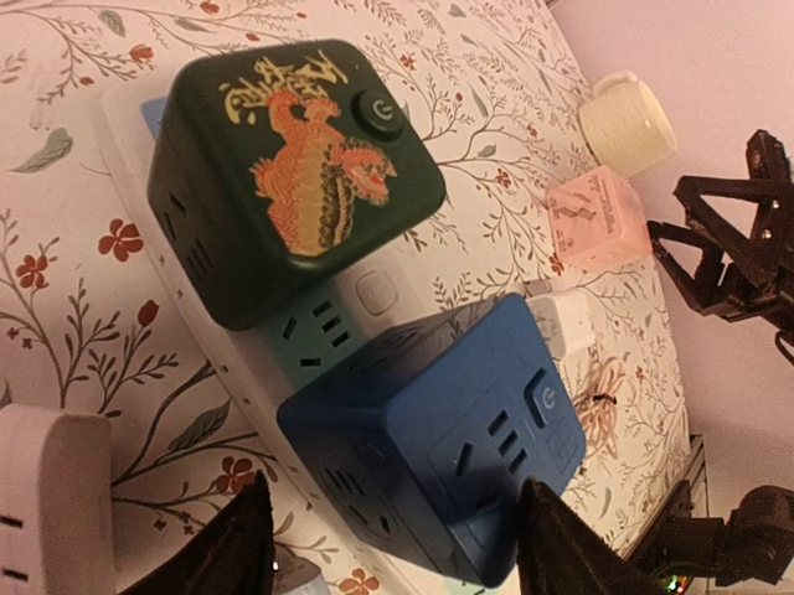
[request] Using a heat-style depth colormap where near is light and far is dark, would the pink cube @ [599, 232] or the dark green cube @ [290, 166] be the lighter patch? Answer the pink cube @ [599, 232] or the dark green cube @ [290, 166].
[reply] the dark green cube
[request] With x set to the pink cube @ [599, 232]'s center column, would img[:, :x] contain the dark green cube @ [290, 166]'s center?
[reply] yes
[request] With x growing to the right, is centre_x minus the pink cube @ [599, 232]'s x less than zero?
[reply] yes
